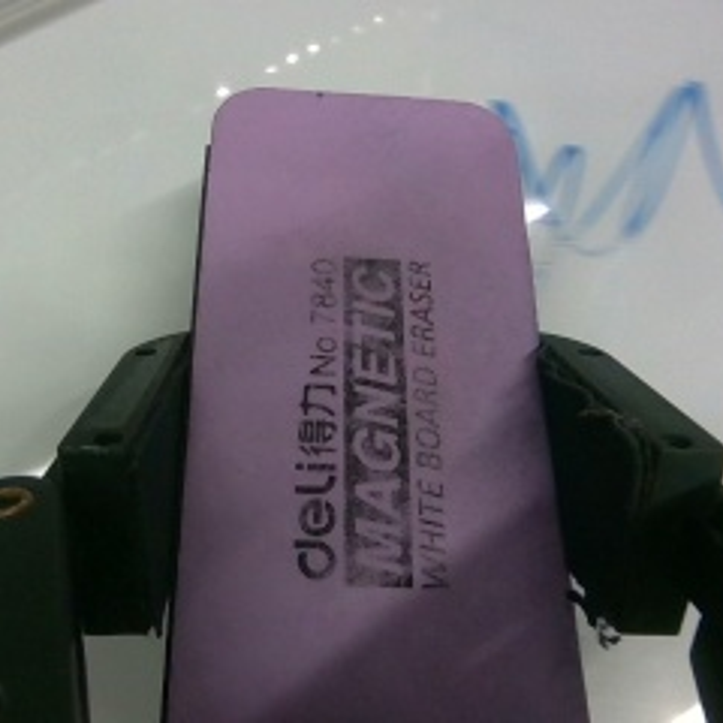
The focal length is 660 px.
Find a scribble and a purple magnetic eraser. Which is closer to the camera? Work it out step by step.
Scribble: pixel (637, 185), depth ≈ 13.8 cm
Purple magnetic eraser: pixel (372, 607), depth ≈ 7.6 cm
Depths: 7.6 < 13.8
Closer: purple magnetic eraser
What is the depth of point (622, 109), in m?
0.14
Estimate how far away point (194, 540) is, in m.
0.08
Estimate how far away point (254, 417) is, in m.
0.08
